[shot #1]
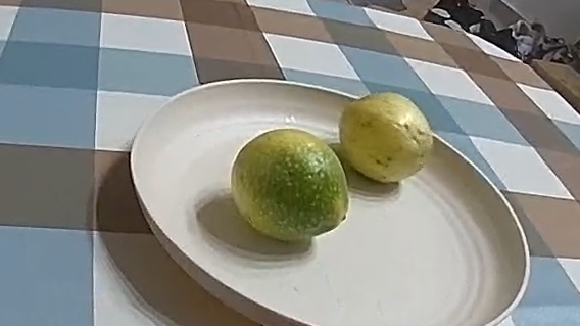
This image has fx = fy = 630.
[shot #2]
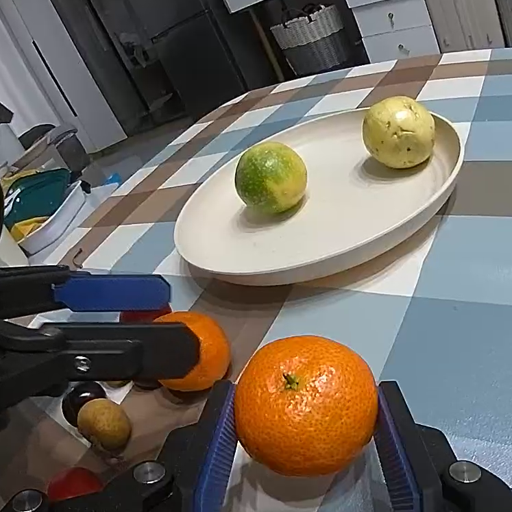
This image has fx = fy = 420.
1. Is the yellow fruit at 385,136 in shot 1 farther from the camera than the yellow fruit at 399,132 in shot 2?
Yep
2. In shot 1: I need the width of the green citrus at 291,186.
About 4.9cm
